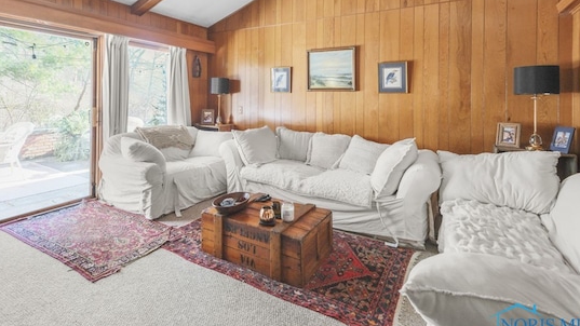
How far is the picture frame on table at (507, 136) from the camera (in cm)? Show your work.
Edge pixels: (507, 122), (507, 147)
Physical span: about 25.3 cm
Span in the image = 147 - 122 = 25 px
Focal length: about 310 px
Distance from the camera = focal length * physical span / span in the image = 310 * 25.3 / 25 = 313.7 cm
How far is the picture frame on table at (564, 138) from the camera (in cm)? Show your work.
Edge pixels: (568, 126), (561, 153)
Physical span: about 25.1 cm
Span in the image = sqrt((568 - 561)^2 + (153 - 126)^2) = 28 px
Distance from the camera = focal length * physical span / span in the image = 310 * 25.1 / 28 = 277.9 cm
